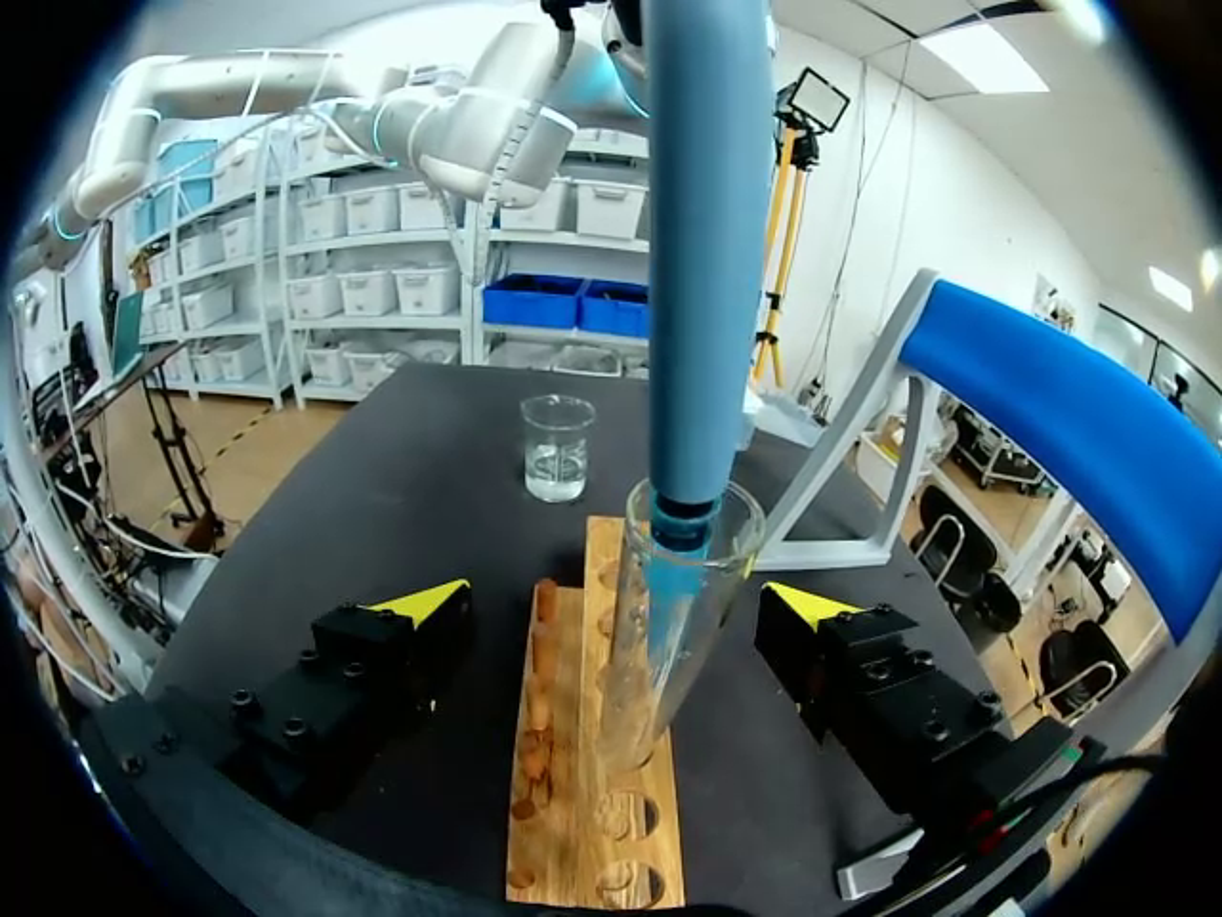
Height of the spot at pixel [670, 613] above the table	19 cm
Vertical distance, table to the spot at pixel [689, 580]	19 cm
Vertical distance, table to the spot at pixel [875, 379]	18 cm
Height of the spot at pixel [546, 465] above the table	4 cm
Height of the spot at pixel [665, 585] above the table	19 cm
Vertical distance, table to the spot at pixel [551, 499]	0 cm
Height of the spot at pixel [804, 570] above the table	0 cm
